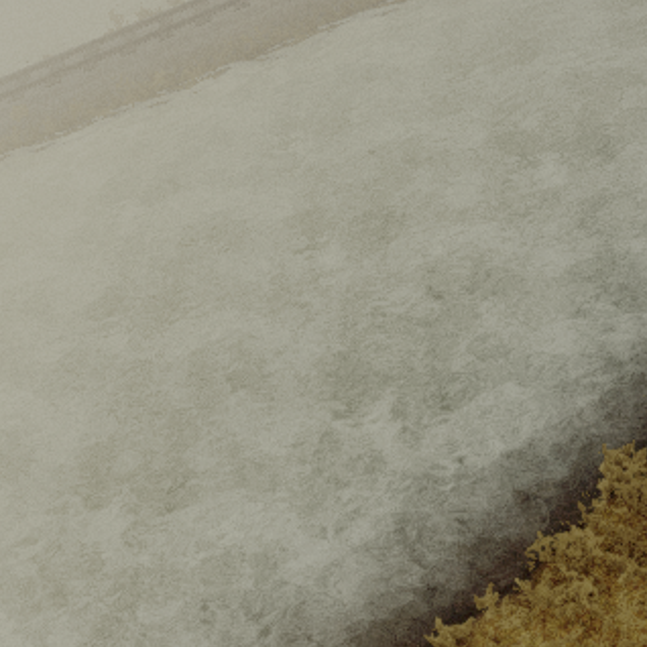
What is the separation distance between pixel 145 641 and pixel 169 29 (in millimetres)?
21855

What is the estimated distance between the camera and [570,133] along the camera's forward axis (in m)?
15.3

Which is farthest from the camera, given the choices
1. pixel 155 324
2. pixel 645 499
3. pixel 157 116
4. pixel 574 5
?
pixel 157 116

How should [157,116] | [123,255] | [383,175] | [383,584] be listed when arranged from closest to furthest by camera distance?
[383,584] < [383,175] < [123,255] < [157,116]

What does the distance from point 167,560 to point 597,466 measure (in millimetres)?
7064

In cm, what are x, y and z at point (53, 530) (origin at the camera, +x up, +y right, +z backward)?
(-385, -487, -1213)

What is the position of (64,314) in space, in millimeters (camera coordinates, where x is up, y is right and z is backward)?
(35, -6252, -17254)

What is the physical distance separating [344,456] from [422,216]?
643 cm

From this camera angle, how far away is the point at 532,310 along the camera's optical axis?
11.8 m

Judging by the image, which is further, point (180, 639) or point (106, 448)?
point (106, 448)

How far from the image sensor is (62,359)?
52.2 feet

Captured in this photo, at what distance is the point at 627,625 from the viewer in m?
7.13

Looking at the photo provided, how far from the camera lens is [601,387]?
9928 mm

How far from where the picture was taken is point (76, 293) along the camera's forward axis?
17.7m

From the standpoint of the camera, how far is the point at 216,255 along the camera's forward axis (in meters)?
16.7

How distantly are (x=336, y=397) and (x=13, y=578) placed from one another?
257 inches

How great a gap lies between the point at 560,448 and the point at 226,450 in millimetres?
5971

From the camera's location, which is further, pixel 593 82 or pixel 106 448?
pixel 593 82

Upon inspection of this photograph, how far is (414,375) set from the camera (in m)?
11.7

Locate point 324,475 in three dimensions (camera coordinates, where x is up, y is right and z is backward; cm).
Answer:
(-259, 4, -1078)

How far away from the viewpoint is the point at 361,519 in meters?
9.83

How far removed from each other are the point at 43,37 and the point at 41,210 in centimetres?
1672

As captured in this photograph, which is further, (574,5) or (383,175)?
(574,5)
